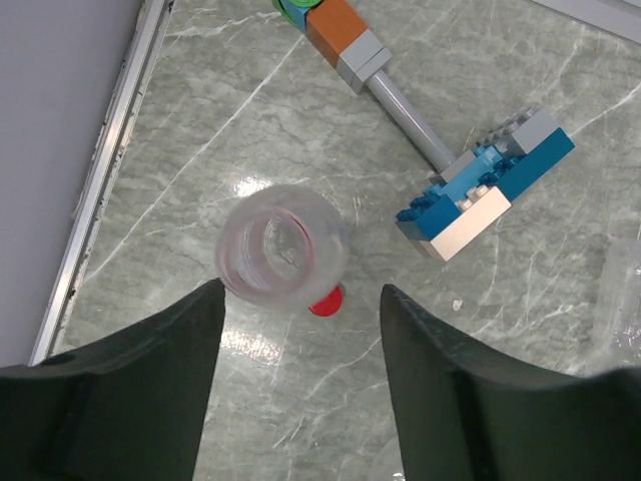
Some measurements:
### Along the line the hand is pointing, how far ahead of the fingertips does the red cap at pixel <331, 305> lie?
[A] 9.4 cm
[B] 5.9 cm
[A] 9.4 cm

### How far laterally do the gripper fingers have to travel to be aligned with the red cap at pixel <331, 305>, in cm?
right: 1.5 cm

